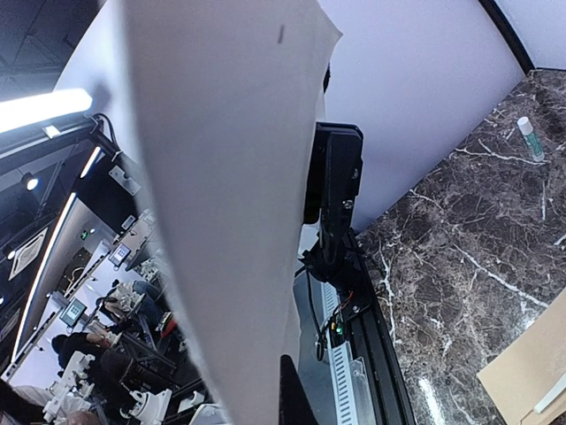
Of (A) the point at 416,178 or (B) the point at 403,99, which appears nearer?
(B) the point at 403,99

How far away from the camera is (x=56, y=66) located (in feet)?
8.301

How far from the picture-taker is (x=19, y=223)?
3421 mm

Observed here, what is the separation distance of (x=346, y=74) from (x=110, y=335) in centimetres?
325.3

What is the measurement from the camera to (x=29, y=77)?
2.183m

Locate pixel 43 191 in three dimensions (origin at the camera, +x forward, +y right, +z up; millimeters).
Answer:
(3734, -3562, 330)

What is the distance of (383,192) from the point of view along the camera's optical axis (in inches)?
29.65

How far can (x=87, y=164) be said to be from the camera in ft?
2.655

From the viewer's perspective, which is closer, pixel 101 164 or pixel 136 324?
pixel 101 164

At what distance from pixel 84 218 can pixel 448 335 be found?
5.560m

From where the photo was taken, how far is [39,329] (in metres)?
2.409

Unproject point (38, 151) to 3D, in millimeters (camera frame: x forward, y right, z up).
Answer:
(502, -504, 131)

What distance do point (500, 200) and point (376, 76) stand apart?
15.71 inches

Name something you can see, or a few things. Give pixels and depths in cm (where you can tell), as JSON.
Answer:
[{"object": "envelope", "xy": [530, 372]}, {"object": "small white tube", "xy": [530, 140], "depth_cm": 39.0}]

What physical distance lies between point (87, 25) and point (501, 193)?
3910 mm

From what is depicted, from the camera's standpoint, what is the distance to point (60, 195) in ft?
12.857

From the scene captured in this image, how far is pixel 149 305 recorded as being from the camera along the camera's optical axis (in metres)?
3.251

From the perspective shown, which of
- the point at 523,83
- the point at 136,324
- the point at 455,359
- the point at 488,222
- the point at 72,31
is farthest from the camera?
the point at 136,324
